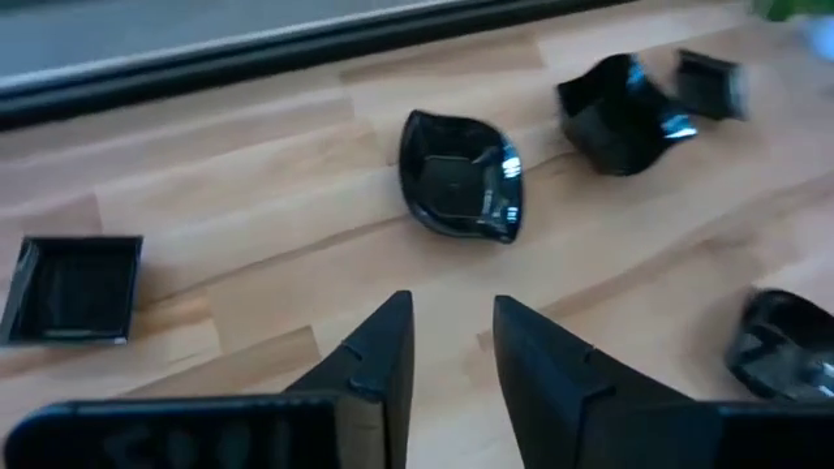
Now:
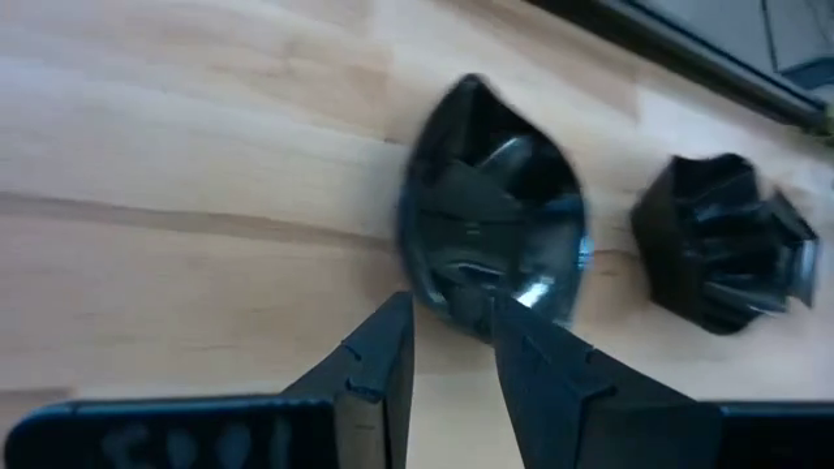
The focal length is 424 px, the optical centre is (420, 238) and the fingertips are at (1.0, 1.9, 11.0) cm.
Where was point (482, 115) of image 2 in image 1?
[427, 130]
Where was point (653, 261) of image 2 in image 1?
[586, 151]
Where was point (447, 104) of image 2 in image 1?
[406, 133]
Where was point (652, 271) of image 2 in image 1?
[589, 156]
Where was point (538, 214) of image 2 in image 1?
[479, 165]
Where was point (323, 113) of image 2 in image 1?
[352, 169]
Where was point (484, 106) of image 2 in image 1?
[426, 125]
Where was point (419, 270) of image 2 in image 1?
[423, 219]
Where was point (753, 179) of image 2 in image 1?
[628, 66]
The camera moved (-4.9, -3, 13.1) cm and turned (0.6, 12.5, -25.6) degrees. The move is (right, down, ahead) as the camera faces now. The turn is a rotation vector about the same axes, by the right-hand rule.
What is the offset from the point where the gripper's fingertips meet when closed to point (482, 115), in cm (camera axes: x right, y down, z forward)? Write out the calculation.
Match in image 1: (427, 130)
Lens distortion: small
Without the rotation = (427, 130) rotated by (-0.6, -12.5, 25.6) degrees = (382, 127)
Disparity in x = 382 - 482 = -100 px
Pixels from centre = 382 - 420 = -38 px
Depth = (focal length * move right - pixels from centre * move ahead) / disparity = (424 * (-4.9) - (-38) * 13.1) / (-100) = (-2077.6 - (-497.8)) / (-100) = -1579.8 / (-100) = 15.8 cm
Right of the camera = (x - centre x) * depth / focal length = (482 - 420) * 15.8 / 424 = 2.3 cm
Down from the camera = (y - centre y) * depth / focal length = (115 - 238) * 15.8 / 424 = -4.6 cm
Offset = (right, down, depth) - fingertips = (2.3, -4.6, 15.8) - (1.0, 1.9, 11.0) = (1.3, -6.5, 4.8) cm
Between the fingers? no
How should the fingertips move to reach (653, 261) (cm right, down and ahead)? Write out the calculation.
Match in image 1: (586, 151)
Lens distortion: small
Without the rotation = (586, 151) rotated by (-0.6, -12.5, 25.6) degrees = (507, 216)
Disparity in x = 507 - 653 = -146 px
Pixels from centre = 507 - 420 = 87 px
Depth = (focal length * move right - pixels from centre * move ahead) / disparity = (424 * (-4.9) - 87 * 13.1) / (-146) = (-2077.6 - 1139.7) / (-146) = -3217.3 / (-146) = 22.0 cm
Right of the camera ~ 12.2 cm
Down from the camera ~ 1.2 cm
Offset = (right, down, depth) - fingertips = (12.2, 1.2, 22.0) - (1.0, 1.9, 11.0) = (11.2, -0.7, 11.0) cm
Between the fingers? no
